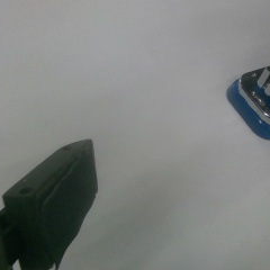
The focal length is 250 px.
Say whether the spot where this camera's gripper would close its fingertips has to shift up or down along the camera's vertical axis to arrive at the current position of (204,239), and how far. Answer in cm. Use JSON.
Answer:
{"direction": "down", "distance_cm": 5.2}

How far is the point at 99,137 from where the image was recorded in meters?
0.170

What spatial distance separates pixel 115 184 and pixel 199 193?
0.172 ft

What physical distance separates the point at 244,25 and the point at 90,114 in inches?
7.72

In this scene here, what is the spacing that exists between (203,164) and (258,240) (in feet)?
0.183

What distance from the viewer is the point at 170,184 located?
152 mm

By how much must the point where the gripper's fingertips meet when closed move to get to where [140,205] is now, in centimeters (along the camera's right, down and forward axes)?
(-2.5, 3.4, 3.5)

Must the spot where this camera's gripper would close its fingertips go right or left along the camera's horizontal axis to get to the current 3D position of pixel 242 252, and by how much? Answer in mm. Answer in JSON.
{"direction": "right", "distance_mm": 32}

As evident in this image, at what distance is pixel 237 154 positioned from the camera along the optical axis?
16.3cm

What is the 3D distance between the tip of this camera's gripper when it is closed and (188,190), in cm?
4.8

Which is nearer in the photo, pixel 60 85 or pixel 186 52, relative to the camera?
pixel 60 85

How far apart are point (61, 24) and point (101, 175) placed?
156 mm

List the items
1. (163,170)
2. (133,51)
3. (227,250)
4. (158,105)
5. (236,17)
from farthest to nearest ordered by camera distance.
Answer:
(236,17) → (133,51) → (158,105) → (163,170) → (227,250)

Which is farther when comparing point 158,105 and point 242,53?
point 242,53

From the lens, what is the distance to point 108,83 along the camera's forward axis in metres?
0.197

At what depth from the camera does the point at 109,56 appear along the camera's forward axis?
214 millimetres

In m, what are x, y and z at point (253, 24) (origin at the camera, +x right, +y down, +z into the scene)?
(0.131, -0.123, 0.252)

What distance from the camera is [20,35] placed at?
0.225 m

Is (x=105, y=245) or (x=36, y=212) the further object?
(x=105, y=245)

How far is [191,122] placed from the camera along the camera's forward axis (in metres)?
0.178

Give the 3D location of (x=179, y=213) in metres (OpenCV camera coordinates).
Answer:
(0.026, 0.046, 0.142)

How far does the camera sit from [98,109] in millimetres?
183

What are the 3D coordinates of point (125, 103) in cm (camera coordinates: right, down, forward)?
(-0.6, -2.4, 18.7)

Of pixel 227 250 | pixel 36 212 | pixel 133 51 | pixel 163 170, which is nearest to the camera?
pixel 36 212

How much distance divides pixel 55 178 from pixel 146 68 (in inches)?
6.11

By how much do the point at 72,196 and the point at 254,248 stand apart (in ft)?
0.365

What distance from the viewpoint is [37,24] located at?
234mm
